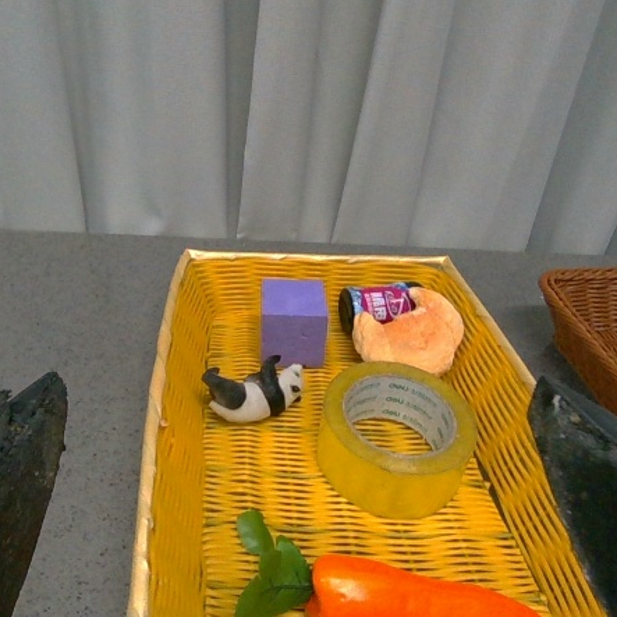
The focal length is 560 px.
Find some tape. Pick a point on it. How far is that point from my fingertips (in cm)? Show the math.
Where the fingertips would meet: pixel (298, 392), depth ≈ 10.2 cm
Tape: pixel (399, 485), depth ≈ 36.0 cm
Ahead = object depth − fingertip depth = 36.0 − 10.2 = 25.8 cm
Right of the fingertips ≈ 9.2 cm
Down from the fingertips ≈ 10.8 cm
Distance = √(ahead² + right² + down²) = √(25.8² + 9.2² + 10.8²) = 29.4 cm
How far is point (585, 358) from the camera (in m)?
0.489
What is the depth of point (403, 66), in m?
0.590
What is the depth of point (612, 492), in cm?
8.0
